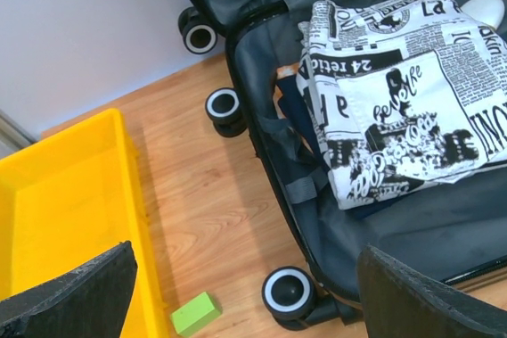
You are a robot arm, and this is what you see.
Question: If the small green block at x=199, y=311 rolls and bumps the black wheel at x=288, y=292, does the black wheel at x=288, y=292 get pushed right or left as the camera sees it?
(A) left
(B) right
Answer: B

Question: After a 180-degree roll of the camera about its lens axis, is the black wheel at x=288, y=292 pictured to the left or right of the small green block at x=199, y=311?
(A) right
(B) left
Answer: B

